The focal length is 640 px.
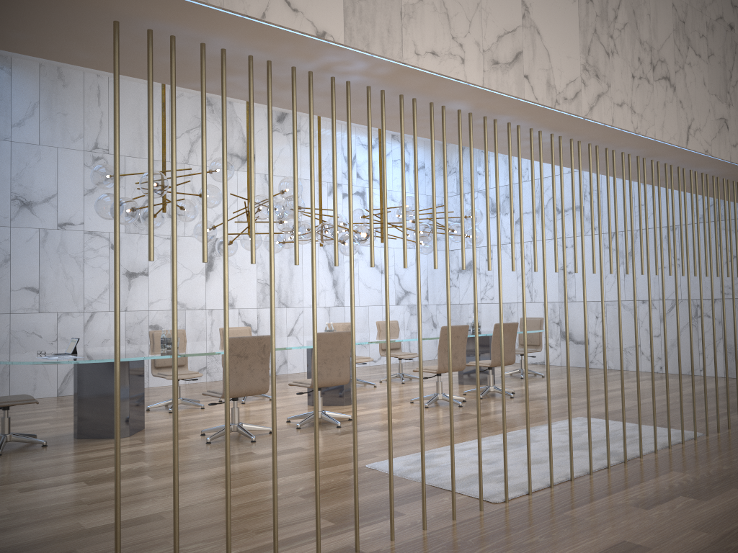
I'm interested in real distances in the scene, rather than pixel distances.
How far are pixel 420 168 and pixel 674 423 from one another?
9.16m

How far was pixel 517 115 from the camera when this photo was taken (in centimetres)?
424

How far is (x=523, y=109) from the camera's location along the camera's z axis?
4.11m

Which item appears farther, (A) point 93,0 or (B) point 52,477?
(B) point 52,477

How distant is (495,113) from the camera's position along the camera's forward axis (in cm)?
418

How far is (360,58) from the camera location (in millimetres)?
3205

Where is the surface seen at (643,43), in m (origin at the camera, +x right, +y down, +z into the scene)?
(2.09, -1.78, 4.87)

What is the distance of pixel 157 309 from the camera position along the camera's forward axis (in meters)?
10.5

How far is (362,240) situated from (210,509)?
4.61 meters

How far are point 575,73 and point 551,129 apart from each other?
444 millimetres

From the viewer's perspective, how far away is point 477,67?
3.63 m

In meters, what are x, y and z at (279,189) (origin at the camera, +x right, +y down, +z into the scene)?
(-1.03, -1.00, 7.35)

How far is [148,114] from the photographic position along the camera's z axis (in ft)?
8.84

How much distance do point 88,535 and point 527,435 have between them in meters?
2.72

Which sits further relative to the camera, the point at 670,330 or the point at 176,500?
the point at 670,330

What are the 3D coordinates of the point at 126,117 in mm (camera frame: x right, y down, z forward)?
(-3928, -2574, 10352)

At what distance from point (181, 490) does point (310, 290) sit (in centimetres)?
809

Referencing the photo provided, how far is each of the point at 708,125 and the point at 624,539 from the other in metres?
3.80

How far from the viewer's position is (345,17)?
3.04 m

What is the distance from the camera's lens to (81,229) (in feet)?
32.2

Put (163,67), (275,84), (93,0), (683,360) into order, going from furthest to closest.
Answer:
(683,360)
(275,84)
(163,67)
(93,0)

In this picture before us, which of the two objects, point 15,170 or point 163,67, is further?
point 15,170

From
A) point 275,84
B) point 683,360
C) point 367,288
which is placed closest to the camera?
point 275,84
